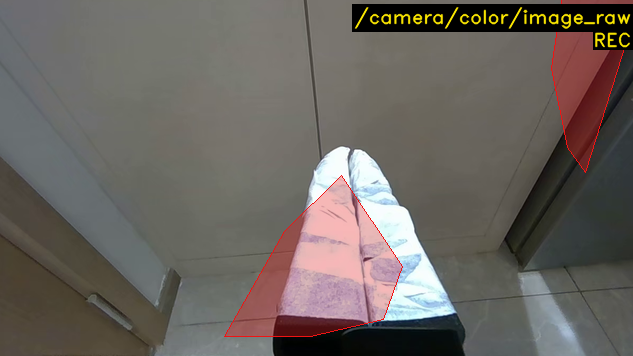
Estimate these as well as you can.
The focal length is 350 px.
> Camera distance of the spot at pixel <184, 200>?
0.760 meters
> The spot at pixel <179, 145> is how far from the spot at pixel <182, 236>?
0.298 meters
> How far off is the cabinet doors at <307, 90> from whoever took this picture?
0.593 meters
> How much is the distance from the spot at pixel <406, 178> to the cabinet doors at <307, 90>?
0.317 meters
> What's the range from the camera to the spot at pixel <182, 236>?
0.850 meters
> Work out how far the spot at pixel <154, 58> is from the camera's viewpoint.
0.527 meters
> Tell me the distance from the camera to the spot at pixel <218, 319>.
0.909 meters
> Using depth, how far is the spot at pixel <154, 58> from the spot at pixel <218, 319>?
0.680 meters
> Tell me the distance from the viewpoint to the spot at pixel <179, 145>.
0.650 meters
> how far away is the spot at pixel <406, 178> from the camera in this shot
0.767 meters
